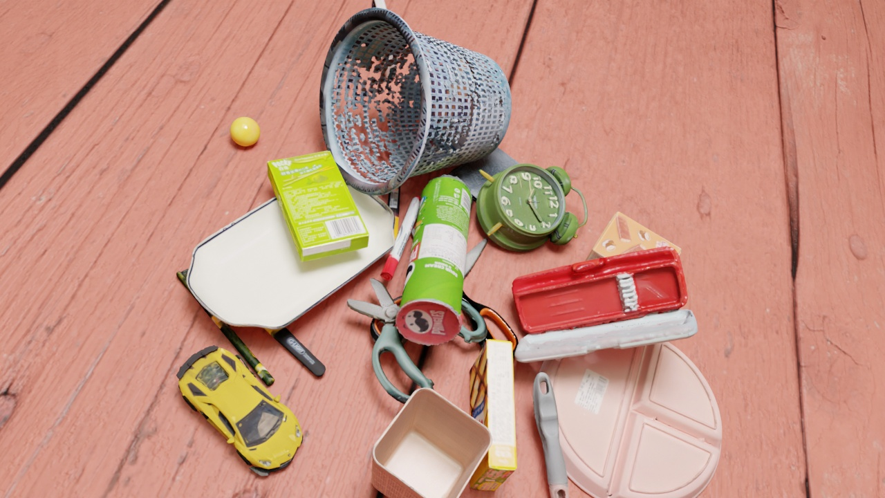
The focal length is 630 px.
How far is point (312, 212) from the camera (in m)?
0.782
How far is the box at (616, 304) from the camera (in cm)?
72.7
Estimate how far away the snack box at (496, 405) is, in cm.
68.6
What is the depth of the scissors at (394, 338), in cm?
72.7
